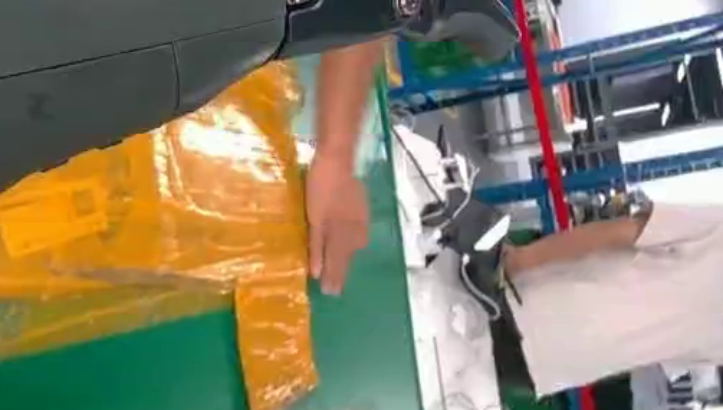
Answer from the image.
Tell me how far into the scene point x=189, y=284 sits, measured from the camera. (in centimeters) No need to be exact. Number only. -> 45
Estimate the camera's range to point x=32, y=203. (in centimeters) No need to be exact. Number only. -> 35
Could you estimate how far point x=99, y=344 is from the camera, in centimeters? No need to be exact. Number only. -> 39
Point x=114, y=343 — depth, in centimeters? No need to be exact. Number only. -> 40
